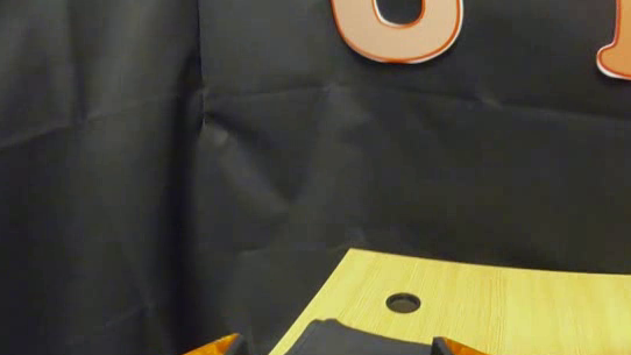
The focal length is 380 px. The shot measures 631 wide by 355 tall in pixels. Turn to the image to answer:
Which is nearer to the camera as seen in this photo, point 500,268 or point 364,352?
point 364,352

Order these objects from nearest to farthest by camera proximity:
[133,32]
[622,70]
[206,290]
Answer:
1. [622,70]
2. [133,32]
3. [206,290]

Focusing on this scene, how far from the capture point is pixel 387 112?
0.625 m

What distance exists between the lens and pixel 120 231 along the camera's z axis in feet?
2.048

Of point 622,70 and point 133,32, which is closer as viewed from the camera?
point 622,70

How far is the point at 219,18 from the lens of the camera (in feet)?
2.174

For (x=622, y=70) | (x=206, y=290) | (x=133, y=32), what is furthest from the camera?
(x=206, y=290)

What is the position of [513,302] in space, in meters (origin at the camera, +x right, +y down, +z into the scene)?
(0.325, 0.234, 0.521)

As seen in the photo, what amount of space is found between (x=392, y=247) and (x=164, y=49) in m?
0.639

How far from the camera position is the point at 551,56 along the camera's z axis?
0.444 m

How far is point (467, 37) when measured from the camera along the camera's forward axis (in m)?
0.500

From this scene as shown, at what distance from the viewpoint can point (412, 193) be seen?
663 millimetres

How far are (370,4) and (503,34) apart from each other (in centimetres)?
22.4

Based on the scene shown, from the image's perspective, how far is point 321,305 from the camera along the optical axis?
0.575 meters

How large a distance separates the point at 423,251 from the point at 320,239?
226mm

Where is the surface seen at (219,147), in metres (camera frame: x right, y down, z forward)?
(-0.203, -0.073, 0.767)

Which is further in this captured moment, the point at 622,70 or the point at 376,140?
the point at 376,140

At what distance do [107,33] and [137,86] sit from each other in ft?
0.435

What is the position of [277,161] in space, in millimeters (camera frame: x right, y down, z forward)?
(-78, -38, 762)

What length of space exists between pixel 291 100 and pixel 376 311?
457 mm

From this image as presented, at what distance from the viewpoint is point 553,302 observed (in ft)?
1.630

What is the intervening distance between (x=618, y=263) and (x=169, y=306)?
3.031 ft

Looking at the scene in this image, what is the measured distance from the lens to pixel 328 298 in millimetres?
595
